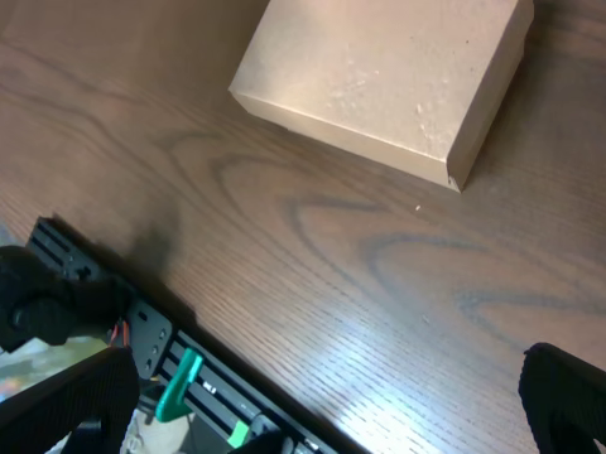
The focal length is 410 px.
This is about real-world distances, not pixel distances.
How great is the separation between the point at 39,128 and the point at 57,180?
11.0cm

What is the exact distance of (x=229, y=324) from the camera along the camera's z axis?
1.442 ft

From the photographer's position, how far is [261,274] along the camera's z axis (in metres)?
0.430

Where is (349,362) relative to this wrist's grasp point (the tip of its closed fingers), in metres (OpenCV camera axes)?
(0.038, 0.090, 0.279)

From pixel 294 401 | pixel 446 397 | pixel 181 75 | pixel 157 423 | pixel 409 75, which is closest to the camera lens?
pixel 409 75

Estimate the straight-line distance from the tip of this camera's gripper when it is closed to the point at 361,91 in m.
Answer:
0.243

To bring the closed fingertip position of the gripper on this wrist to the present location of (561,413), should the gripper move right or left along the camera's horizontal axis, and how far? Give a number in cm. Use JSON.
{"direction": "right", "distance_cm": 4.5}

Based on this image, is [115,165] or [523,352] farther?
[115,165]

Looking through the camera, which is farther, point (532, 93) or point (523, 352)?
point (532, 93)

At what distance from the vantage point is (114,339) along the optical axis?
0.469m

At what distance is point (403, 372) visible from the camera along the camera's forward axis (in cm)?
35.0

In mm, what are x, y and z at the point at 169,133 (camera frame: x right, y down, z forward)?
(-167, -119, 524)

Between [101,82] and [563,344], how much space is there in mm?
650

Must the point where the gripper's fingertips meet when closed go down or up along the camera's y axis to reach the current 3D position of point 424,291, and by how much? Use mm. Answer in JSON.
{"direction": "down", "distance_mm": 22}

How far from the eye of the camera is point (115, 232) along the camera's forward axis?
54.2 centimetres

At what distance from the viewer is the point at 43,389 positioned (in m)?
0.072

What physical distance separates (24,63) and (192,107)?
1.318 ft

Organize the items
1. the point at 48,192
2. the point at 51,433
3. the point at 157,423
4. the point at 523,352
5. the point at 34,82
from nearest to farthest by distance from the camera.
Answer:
the point at 51,433, the point at 523,352, the point at 157,423, the point at 48,192, the point at 34,82

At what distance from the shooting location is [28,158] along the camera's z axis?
2.161 feet

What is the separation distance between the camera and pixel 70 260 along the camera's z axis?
52.9cm

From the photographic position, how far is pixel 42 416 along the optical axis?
69 mm

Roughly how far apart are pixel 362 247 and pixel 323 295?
0.197 feet

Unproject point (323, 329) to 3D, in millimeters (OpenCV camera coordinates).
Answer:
(20, 98, 390)

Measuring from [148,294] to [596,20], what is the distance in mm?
524

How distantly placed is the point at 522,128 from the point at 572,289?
0.452ft

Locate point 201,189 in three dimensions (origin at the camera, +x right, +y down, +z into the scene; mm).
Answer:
(-118, -44, 486)
